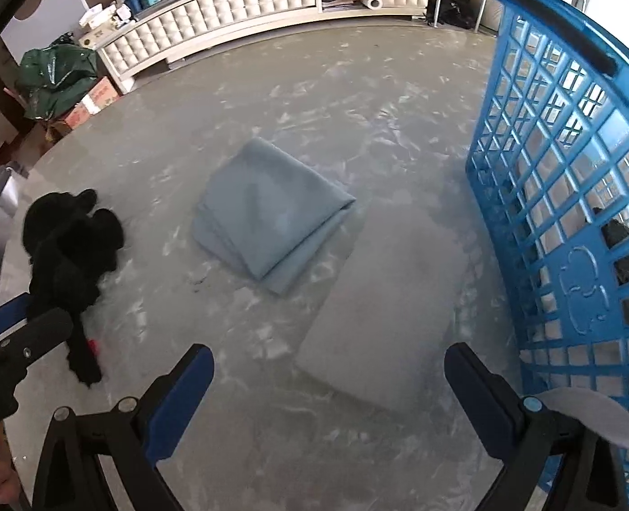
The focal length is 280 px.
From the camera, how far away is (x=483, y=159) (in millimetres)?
139

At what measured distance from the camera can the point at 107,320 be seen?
153mm

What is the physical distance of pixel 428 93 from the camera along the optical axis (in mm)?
200

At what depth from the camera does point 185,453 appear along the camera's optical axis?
0.390ft

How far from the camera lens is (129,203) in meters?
0.189

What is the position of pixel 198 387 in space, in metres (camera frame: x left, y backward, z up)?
(0.044, -0.089, -0.049)

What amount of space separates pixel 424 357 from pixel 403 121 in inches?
6.63

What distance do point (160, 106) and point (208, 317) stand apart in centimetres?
24.3

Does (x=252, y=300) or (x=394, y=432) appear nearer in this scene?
(x=394, y=432)

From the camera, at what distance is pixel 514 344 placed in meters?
0.120

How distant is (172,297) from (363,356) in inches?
4.63

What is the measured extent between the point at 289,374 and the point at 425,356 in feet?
0.223

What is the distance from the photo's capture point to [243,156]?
0.182 meters

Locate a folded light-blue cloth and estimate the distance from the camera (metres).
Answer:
[270, 216], 0.160 metres

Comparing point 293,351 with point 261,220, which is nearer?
point 293,351

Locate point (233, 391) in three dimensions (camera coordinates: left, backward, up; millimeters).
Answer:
(44, -131, -72)

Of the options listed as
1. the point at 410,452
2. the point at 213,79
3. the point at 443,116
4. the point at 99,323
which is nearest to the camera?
the point at 410,452

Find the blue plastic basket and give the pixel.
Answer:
(568, 175)

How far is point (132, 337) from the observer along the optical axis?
0.482 feet
